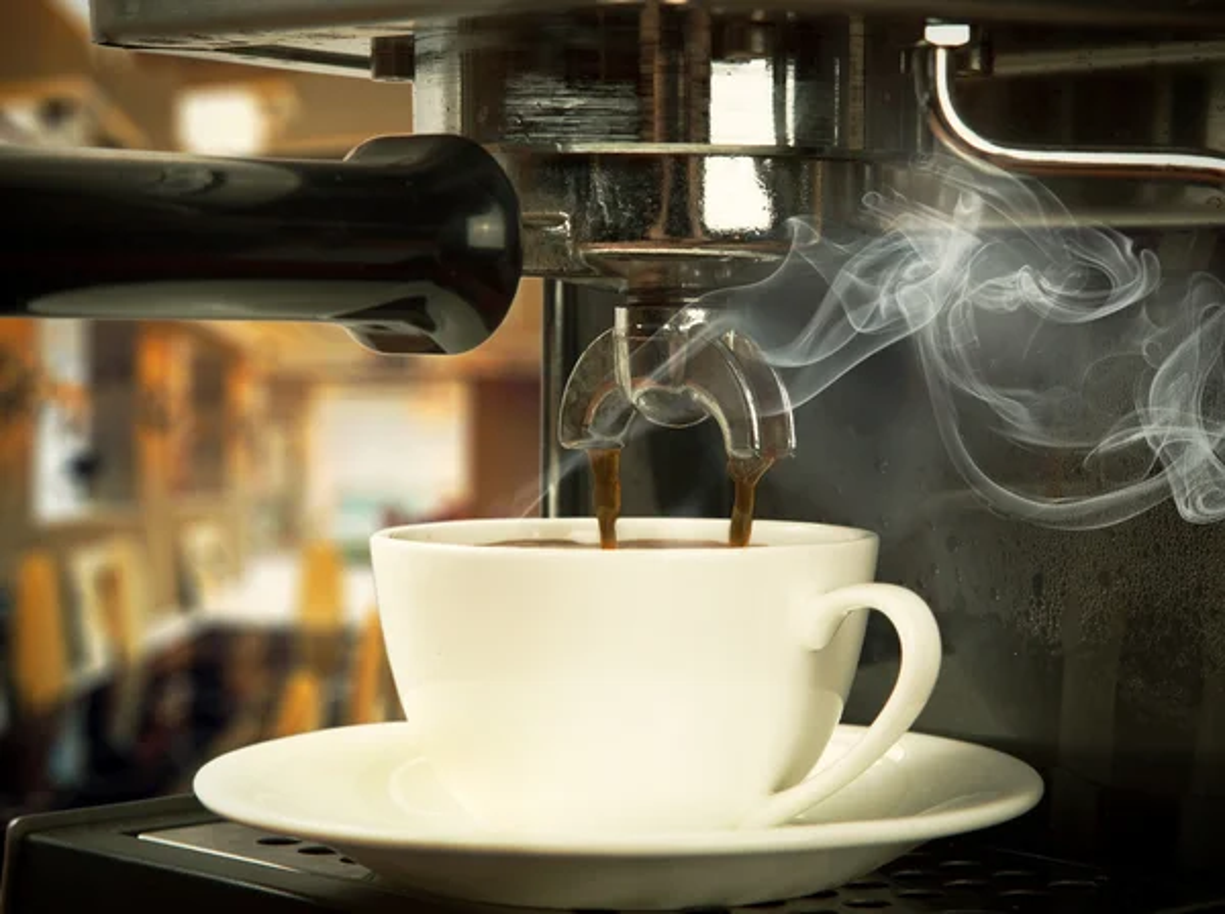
The distance from the camera to the portafilter spout near column 676, row 386 comes out to 52.5 centimetres.
Of the white coffee cup near column 642, row 670 and the cup handle near column 893, row 708, the object with the longer maximum extent is the white coffee cup.
The span of the cup handle near column 893, row 708 from edge to edge is 2.4 centimetres.
Physically, the portafilter spout near column 676, row 386 is about 4.0 centimetres in length.
